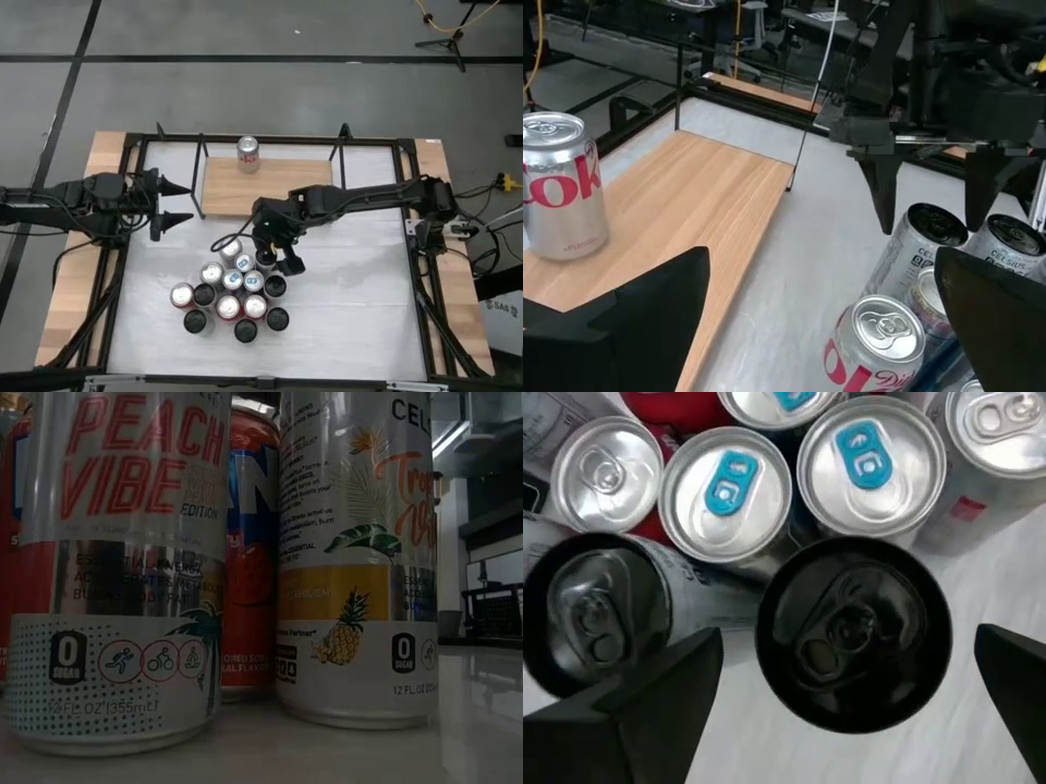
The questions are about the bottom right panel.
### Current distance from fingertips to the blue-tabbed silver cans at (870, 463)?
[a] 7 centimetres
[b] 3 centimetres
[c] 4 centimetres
a

